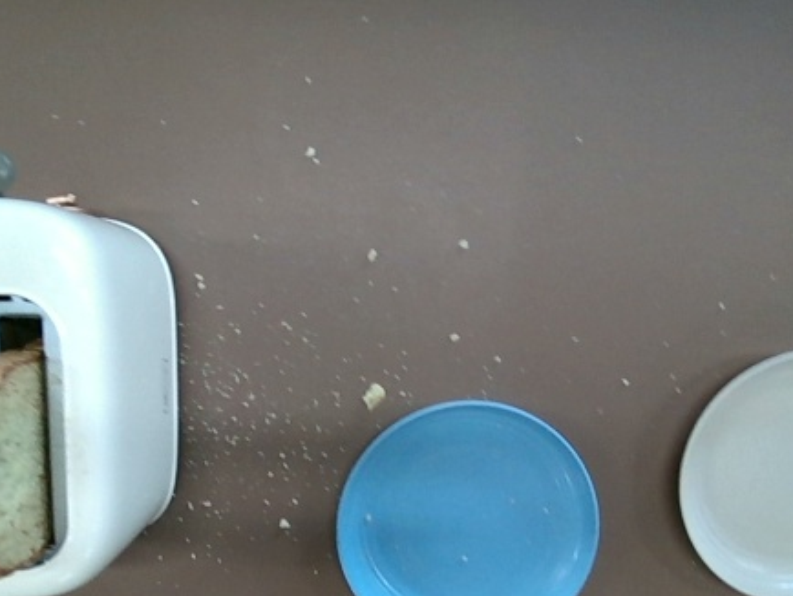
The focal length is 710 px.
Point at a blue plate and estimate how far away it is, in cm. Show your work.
Pixel: (470, 505)
Edge pixels: (350, 585), (586, 468)
Apparent size = √((586 − 350)² + (585 − 468)²) = 263 px
Real size ≈ 19.8 cm
Depth = focal length × real size ÷ apparent size = 710 × 19.8 ÷ 263 = 53.5 cm
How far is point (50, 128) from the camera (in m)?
0.511
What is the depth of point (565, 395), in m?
0.542
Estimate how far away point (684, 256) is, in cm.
52.8
